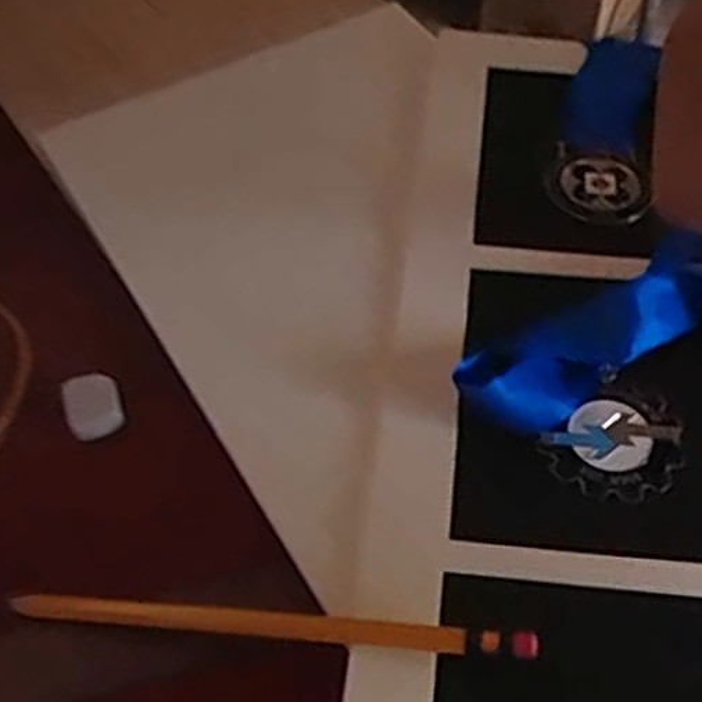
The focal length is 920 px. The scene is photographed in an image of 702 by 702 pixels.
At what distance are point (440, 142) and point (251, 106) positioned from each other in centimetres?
8.5

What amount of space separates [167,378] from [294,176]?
0.10m

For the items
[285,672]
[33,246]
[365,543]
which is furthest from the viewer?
[33,246]

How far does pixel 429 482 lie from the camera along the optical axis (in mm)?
301

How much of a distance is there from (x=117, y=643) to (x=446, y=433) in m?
0.12

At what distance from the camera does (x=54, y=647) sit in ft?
0.93

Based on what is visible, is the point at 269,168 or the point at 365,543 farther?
the point at 269,168

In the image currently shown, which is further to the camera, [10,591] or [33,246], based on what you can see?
[33,246]

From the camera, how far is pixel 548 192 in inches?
15.24

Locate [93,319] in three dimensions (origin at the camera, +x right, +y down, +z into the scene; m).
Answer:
(-0.100, -0.012, 0.363)

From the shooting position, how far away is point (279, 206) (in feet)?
1.25

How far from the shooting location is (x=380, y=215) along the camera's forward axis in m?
0.38

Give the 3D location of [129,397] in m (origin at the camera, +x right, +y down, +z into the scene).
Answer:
(-0.082, 0.017, 0.345)

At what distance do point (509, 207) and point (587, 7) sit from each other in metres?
1.25

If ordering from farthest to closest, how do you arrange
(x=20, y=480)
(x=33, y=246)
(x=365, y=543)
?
(x=33, y=246)
(x=20, y=480)
(x=365, y=543)

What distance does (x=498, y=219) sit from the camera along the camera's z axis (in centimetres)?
37.7

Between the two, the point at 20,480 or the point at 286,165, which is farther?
the point at 286,165

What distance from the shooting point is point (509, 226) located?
0.38 metres

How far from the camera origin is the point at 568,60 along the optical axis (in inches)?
17.22

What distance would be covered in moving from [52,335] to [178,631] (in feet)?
0.44

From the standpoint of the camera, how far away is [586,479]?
29.9cm

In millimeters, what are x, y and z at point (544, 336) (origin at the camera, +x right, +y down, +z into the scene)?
(68, -5, 320)
